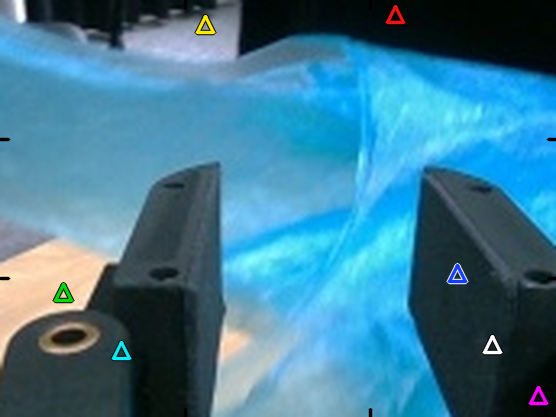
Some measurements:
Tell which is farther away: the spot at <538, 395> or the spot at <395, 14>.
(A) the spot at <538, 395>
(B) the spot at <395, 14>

B

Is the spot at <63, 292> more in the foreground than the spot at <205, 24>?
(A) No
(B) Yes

B

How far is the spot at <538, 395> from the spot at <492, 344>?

0.3 in

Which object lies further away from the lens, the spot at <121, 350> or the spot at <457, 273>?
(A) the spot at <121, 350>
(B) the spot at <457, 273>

B

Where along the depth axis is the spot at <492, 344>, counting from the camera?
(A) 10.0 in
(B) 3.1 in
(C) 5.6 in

B

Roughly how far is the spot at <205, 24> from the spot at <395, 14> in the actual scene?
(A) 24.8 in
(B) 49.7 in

B

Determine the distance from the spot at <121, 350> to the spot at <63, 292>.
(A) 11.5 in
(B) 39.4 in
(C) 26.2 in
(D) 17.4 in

D

